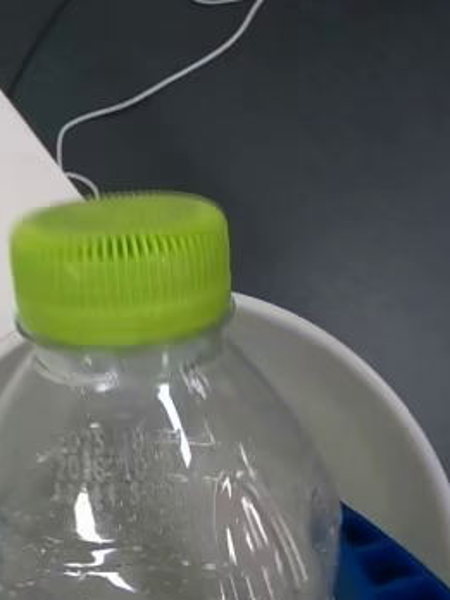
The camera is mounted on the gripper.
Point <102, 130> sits 1.39 m from the camera.
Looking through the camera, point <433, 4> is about 1.50 m away.
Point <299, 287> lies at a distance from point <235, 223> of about 0.17 m.
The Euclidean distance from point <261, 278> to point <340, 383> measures 1.02 m.
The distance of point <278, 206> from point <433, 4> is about 0.58 m.
